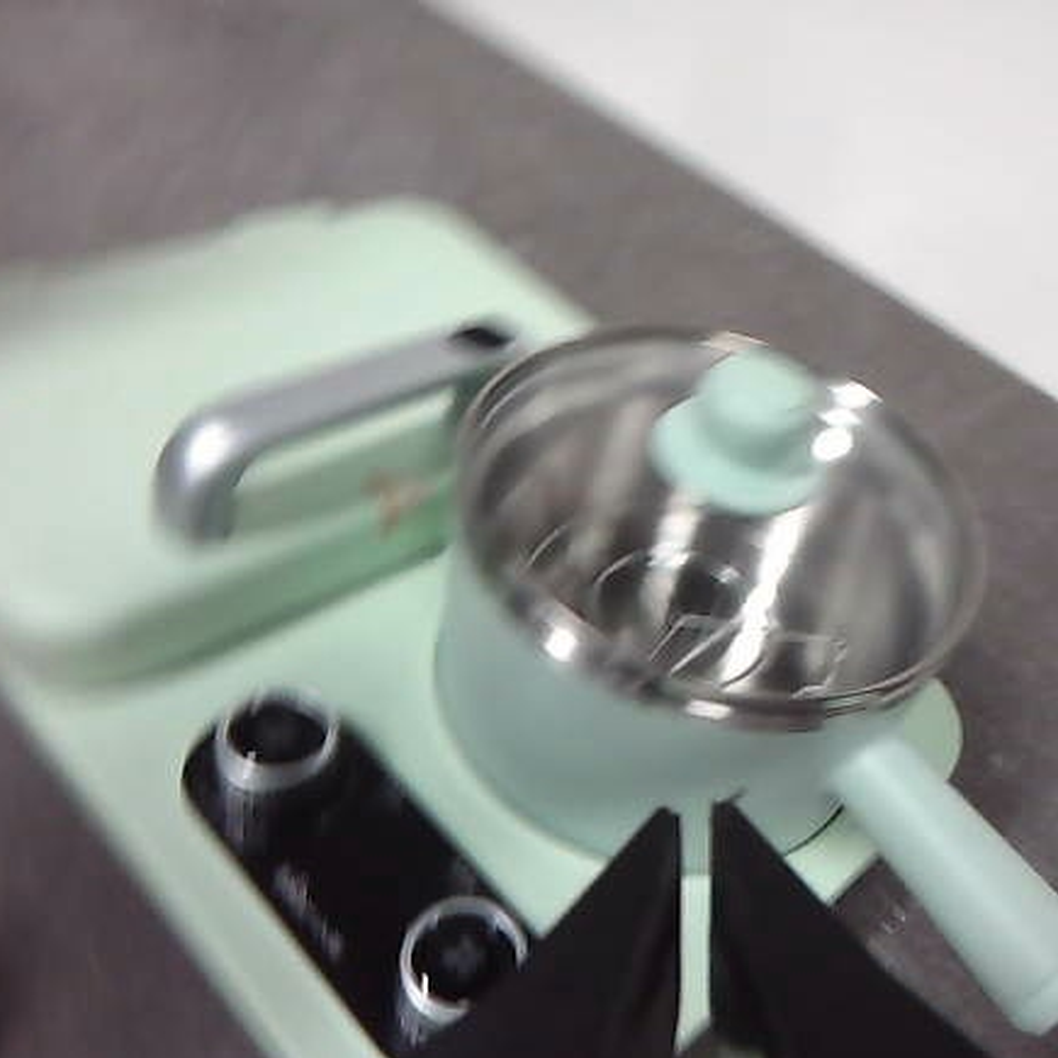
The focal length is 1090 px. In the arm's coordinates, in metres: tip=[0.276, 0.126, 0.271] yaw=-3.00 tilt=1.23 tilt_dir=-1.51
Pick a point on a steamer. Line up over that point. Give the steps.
Steamer: at (601, 708)
Spot straight below the gripper: below the picture
Gap right in the picture ≈ 0.002 m
Gap up in the picture ≈ 0.120 m
Picture right, in the arm's axes = (cos(yaw), sin(yaw)) = (cos(-3.00), sin(-3.00)) = (-0.990, -0.141)
Picture up, in the arm's axes = (-sin(yaw), cos(yaw)) = (0.141, -0.990)
Move = gap right × picture right + gap up × picture up = 0.002 × (-0.990, -0.141) + 0.120 × (0.141, -0.990) = (0.015, -0.119) m
New position = tip + move = (0.276, 0.126) + (0.015, -0.119) = (0.291, 0.007) m
Length of the move = √(0.015² + (-0.119)²) = 0.120 m
Lined up already (within 0.02 m)? 0.120 ≥ 0.02, so no
